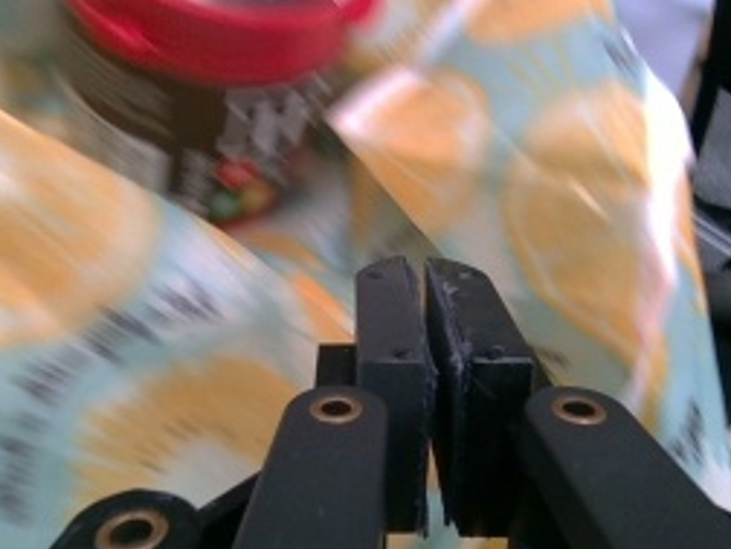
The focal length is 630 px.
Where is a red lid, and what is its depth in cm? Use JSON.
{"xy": [236, 42], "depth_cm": 11.3}
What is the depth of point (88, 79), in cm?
12.9
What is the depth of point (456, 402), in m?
0.081
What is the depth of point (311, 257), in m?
0.177
